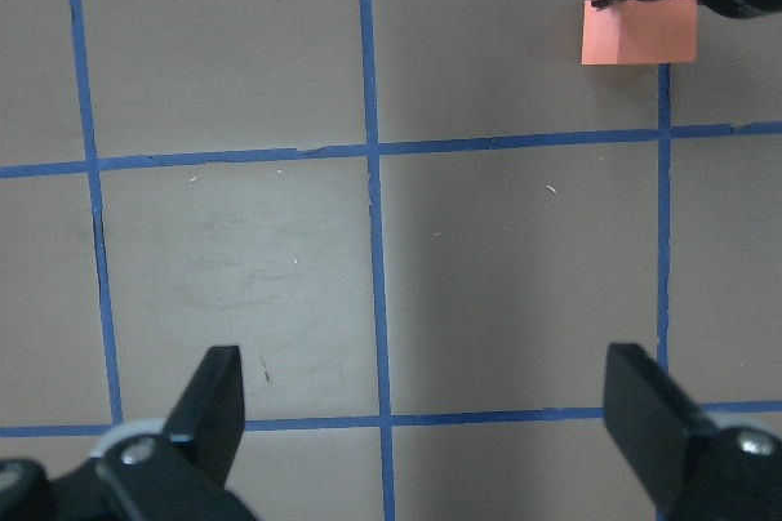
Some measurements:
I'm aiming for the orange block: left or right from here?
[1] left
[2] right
[2] right
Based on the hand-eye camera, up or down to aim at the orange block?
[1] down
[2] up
[2] up
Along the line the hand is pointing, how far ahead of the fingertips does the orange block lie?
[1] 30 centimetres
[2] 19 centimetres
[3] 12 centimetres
[1] 30 centimetres
